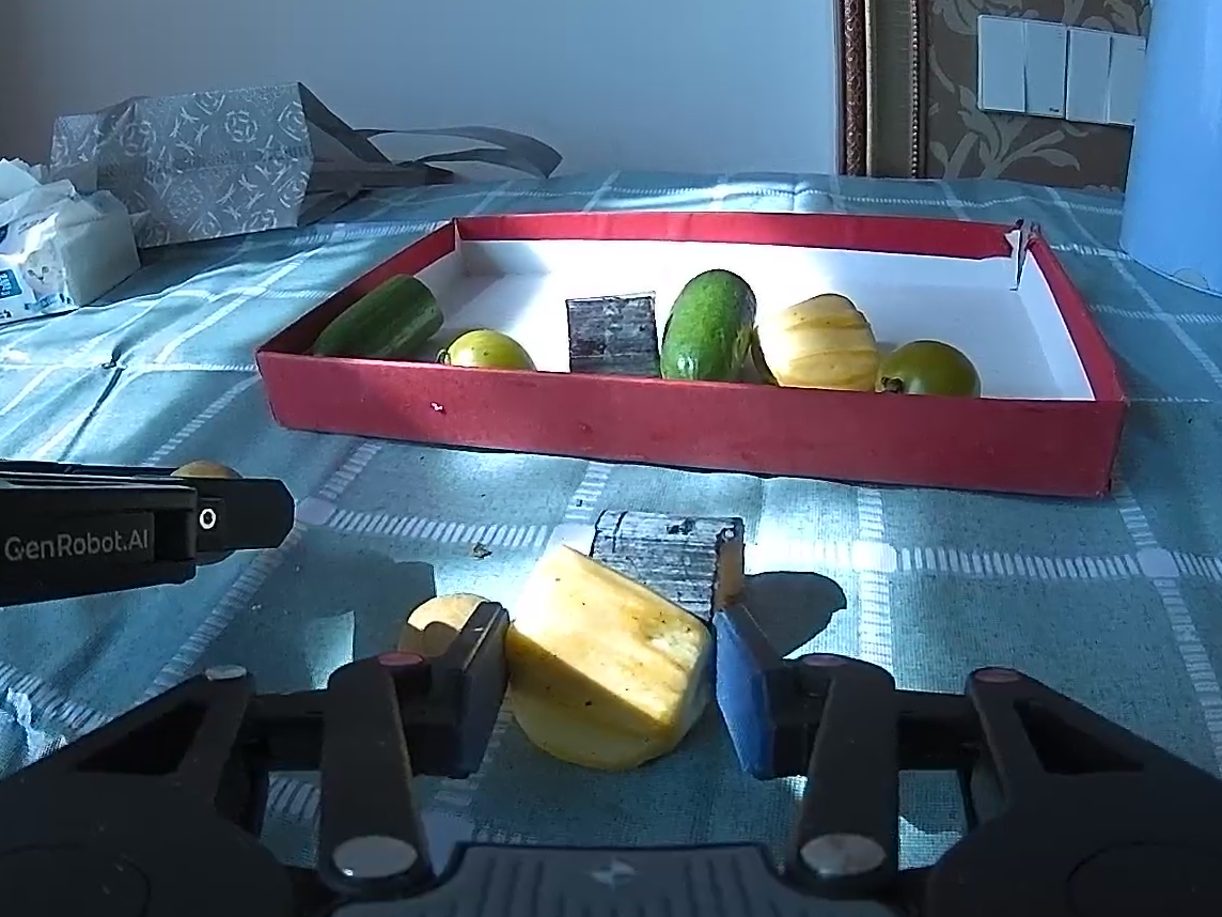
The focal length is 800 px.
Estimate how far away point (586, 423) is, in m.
0.260
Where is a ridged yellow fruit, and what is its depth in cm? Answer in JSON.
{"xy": [816, 343], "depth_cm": 28.8}
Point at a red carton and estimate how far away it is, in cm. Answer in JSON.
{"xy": [1042, 430], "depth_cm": 21.4}
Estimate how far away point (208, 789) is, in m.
0.062
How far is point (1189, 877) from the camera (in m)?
0.044
